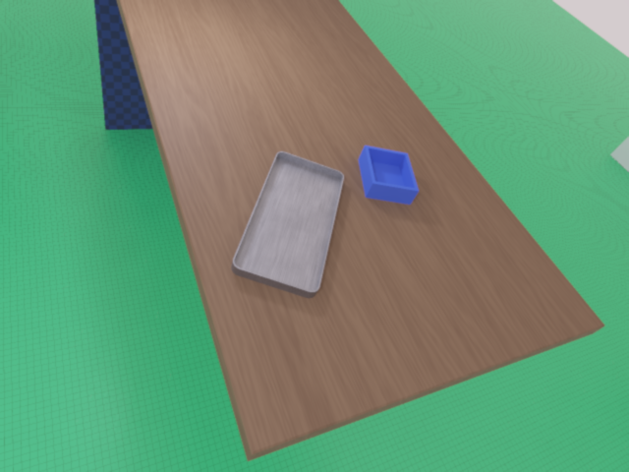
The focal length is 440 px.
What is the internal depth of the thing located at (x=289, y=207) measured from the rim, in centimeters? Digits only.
1.3
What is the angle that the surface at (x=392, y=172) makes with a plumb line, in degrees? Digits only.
90
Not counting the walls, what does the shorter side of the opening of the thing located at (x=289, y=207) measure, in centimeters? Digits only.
11.0
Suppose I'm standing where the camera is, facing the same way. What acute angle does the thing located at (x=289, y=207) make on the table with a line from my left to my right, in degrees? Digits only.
79
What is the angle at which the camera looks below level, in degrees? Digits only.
47
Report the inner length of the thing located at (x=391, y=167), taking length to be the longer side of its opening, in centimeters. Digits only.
8.3
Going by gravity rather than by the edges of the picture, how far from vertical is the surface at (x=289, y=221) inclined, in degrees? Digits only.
90
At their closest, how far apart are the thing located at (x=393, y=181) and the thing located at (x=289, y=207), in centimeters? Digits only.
3.9
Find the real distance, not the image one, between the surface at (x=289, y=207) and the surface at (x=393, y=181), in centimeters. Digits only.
20.8
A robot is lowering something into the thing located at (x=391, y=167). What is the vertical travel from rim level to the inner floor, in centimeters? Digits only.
2.7
